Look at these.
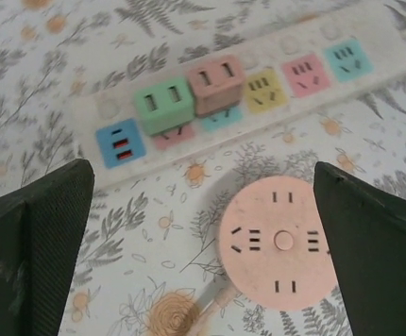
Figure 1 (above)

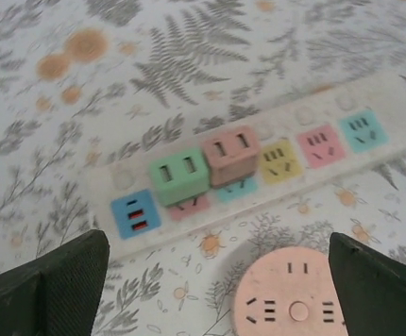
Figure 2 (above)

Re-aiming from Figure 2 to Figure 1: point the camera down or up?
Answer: down
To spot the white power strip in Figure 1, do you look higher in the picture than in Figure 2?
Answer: yes
